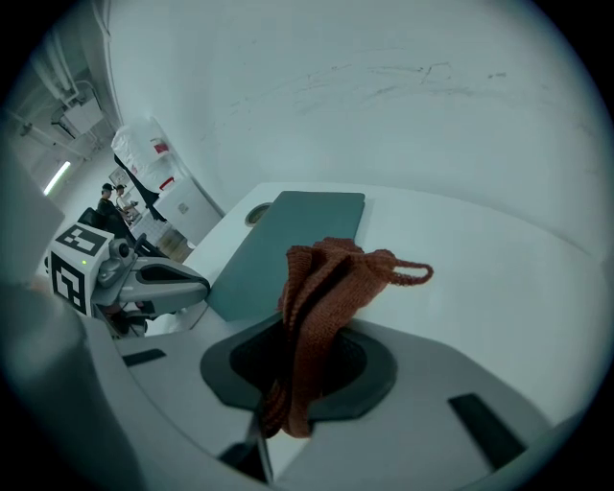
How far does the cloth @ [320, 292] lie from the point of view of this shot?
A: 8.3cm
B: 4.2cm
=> A
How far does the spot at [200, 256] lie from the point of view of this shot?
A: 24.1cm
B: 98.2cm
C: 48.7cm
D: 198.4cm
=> A
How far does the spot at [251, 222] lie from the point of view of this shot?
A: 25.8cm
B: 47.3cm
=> A
